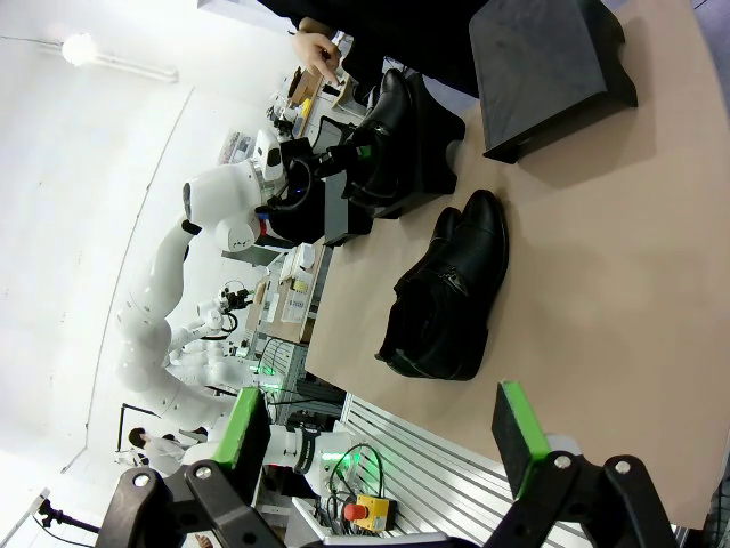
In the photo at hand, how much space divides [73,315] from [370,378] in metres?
4.569

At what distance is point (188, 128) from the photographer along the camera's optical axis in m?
4.898

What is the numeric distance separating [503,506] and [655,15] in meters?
0.723

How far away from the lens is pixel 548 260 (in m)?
0.452

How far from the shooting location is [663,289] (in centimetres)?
29.8

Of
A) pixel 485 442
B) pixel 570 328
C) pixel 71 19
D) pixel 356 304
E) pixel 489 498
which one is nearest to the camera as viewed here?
pixel 570 328

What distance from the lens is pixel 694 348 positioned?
0.835ft

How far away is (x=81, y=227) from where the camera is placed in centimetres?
406.1

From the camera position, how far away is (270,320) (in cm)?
281.6

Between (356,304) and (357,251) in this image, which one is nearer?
(356,304)

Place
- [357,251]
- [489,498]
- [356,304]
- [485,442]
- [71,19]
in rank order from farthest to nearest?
1. [71,19]
2. [357,251]
3. [356,304]
4. [489,498]
5. [485,442]

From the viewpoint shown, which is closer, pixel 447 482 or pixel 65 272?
pixel 447 482

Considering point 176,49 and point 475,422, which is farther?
point 176,49

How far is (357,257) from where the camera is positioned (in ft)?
3.624

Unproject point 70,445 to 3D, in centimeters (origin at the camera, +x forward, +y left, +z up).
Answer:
(354.0, 334.5, -184.9)

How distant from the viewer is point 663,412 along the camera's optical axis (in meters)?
0.264

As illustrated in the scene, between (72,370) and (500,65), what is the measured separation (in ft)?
16.421

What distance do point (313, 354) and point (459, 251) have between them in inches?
31.66

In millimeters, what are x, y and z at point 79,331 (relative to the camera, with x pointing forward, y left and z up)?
(3903, 3286, -569)

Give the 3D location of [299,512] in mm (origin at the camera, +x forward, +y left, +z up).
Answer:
(1165, 213, -734)

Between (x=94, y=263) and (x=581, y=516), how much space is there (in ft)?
16.956

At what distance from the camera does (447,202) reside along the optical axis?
28.54 inches

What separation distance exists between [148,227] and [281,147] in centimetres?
461.0
